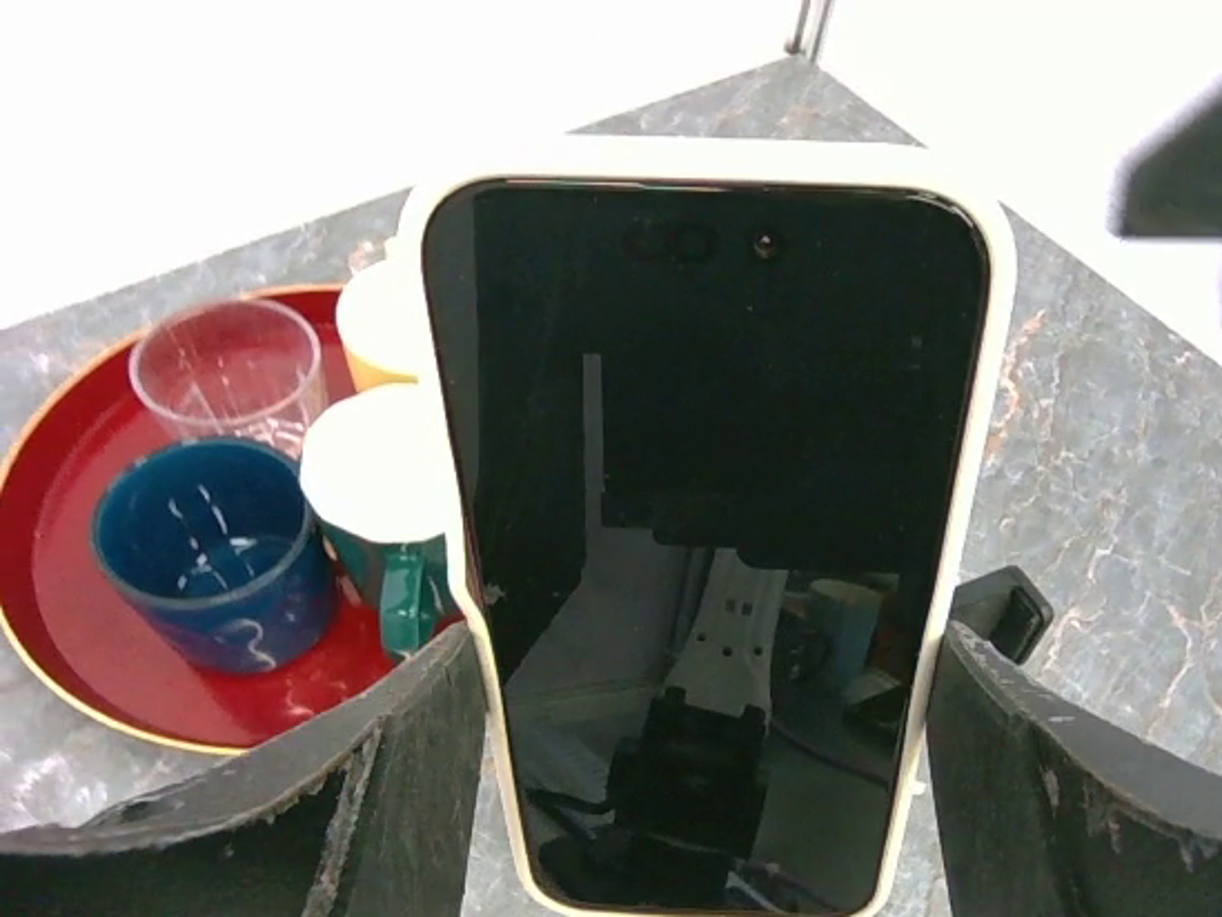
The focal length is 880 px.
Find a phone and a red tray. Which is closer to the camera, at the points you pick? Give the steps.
Phone: at (715, 355), depth ≈ 11.1 cm
Red tray: at (81, 639), depth ≈ 42.1 cm
Comparison: 11.1 < 42.1
Answer: phone
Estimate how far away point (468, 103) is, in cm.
67.1
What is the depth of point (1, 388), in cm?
49.4
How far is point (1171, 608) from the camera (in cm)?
55.4
